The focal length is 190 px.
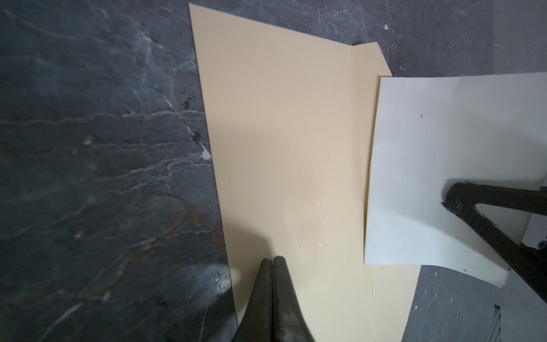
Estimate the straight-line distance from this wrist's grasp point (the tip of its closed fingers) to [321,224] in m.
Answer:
0.042

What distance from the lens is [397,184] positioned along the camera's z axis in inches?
5.48

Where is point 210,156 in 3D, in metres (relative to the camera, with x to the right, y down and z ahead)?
(-0.027, -0.002, 0.083)

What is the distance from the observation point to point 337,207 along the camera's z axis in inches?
4.93

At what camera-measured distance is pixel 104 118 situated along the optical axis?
64 millimetres

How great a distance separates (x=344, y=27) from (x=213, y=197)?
0.135 metres

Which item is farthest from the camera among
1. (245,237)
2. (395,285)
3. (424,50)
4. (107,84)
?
(424,50)

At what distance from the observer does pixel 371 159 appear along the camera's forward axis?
143mm

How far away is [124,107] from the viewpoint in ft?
0.218

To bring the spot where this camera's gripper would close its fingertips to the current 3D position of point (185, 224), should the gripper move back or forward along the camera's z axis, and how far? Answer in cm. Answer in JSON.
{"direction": "back", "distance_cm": 1.7}

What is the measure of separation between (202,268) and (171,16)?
0.096 metres

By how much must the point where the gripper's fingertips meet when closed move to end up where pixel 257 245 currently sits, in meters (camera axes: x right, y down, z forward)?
(-0.007, -0.012, 0.001)

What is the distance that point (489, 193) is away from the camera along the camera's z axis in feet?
0.393

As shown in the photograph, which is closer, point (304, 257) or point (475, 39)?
point (304, 257)

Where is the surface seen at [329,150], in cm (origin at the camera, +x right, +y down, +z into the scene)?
(3.5, -0.7, 12.0)

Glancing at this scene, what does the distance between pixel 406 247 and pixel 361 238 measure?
36mm

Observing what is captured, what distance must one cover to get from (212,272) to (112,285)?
0.034 m

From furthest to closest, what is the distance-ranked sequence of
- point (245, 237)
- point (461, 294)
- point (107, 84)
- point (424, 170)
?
1. point (461, 294)
2. point (424, 170)
3. point (245, 237)
4. point (107, 84)

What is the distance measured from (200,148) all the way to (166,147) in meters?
0.012

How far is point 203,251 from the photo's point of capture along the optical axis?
8.1cm

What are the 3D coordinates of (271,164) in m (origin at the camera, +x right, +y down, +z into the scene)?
(-0.001, 0.001, 0.099)

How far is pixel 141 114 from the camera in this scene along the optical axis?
0.069 metres

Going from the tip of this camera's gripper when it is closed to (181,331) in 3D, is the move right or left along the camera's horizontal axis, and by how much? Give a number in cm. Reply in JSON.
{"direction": "left", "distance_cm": 3.6}

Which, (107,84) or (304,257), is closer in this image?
(107,84)

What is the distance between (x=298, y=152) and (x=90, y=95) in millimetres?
88

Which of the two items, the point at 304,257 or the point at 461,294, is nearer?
the point at 304,257

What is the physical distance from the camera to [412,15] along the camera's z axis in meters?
0.195
